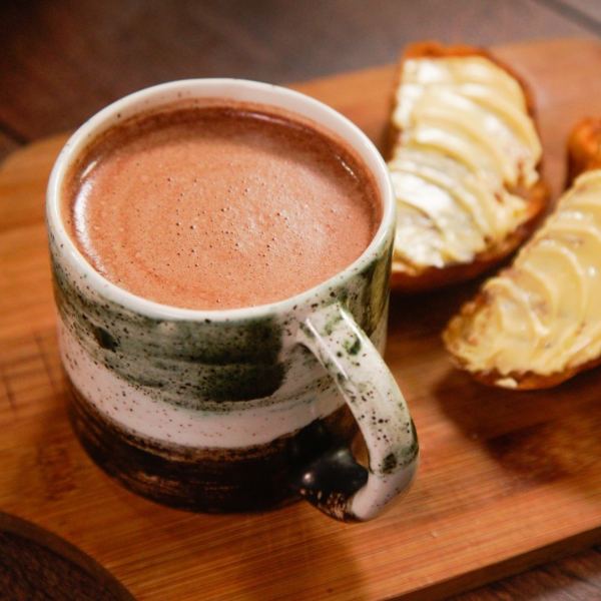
Question: Let me check the distance from the toasted bread slice seen at [461, 165] to the hot chocolate seen at [218, 205]. Roughly is fine. Use a full sentence.
Answer: A straight line from the toasted bread slice seen at [461, 165] to the hot chocolate seen at [218, 205] would be 12 cm long.

Question: the depth at the mug rim? Roughly is fine. Use a full sentence.
Answer: The camera is separated from the mug rim by 39 cm.

Question: The hot chocolate: more than 90 cm from the lens or not?
Answer: Nope.

Question: how far the mug rim seen at [190, 92] from the speckled glaze mug seen at [236, 365]
Roughly is fine. Use a full sentence.
Answer: A string stretched from the mug rim seen at [190, 92] to the speckled glaze mug seen at [236, 365] would measure 9 cm.

Question: What distance separates the toasted bread slice seen at [461, 165] from the camera? Roughly is fine. Use a full sentence.
Answer: The z-distance from the camera to the toasted bread slice seen at [461, 165] is 47 cm.

Question: Is the distance from the camera to point [200, 98] smaller than the distance from the camera to point [346, 306]?
Answer: Nope.

Question: Please compute the straight-line distance between point [200, 98] and point [118, 397]. Roughly is fine. Tell me briefly.
Answer: The estimated distance from point [118, 397] to point [200, 98] is 9 cm.

Question: Can you tell how far the speckled glaze mug seen at [236, 365] is from the camera? Roughly is fine. Use a full sentence.
Answer: The camera sees the speckled glaze mug seen at [236, 365] at a depth of 34 cm.

